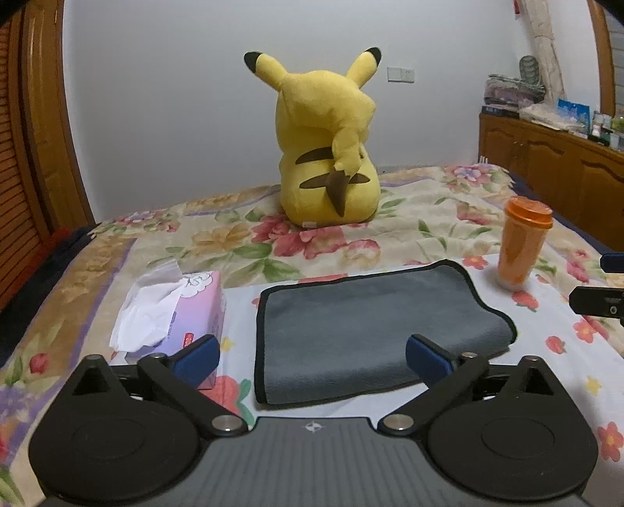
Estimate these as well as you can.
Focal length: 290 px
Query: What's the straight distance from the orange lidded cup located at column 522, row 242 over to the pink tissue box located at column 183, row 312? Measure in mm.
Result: Approx. 463 millimetres
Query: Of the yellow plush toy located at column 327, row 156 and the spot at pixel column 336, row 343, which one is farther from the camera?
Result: The yellow plush toy located at column 327, row 156
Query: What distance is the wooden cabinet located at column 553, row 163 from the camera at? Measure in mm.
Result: Approx. 1050 millimetres
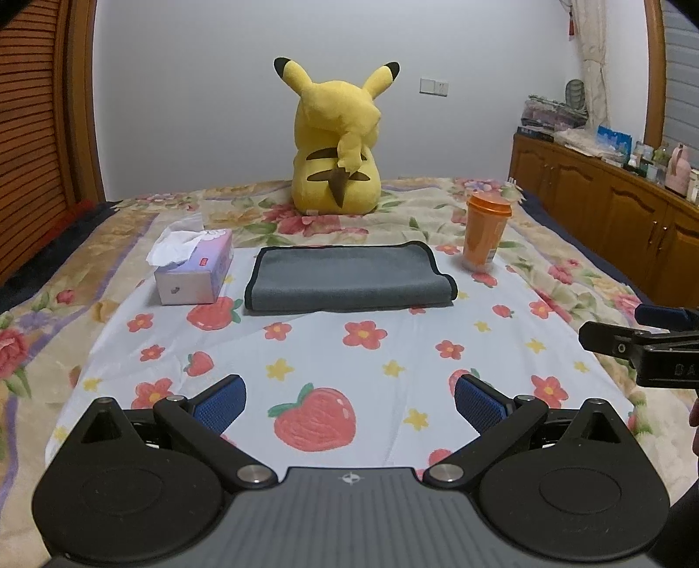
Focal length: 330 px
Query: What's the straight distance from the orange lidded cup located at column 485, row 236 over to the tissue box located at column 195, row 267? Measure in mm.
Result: Approx. 473 millimetres
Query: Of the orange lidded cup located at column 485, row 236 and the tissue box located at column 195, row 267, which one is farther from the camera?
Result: The orange lidded cup
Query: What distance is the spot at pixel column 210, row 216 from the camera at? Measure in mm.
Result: Approx. 818 millimetres
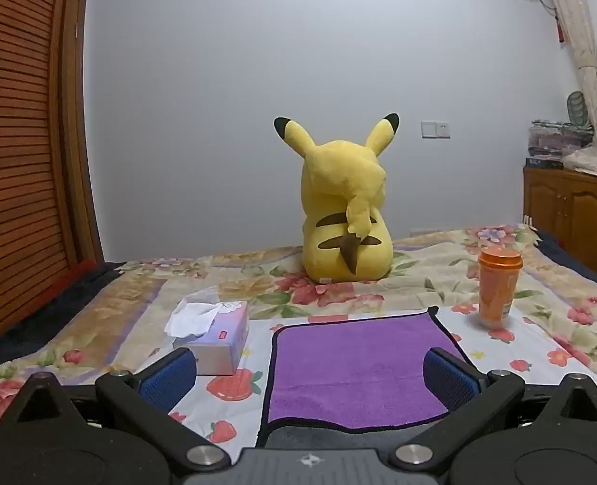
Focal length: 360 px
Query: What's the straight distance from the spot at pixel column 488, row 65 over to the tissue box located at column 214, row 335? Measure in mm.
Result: Approx. 2119 millimetres
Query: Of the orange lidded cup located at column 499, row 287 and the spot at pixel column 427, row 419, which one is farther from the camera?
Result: The orange lidded cup located at column 499, row 287
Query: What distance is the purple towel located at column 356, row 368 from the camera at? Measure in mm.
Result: Approx. 488 millimetres
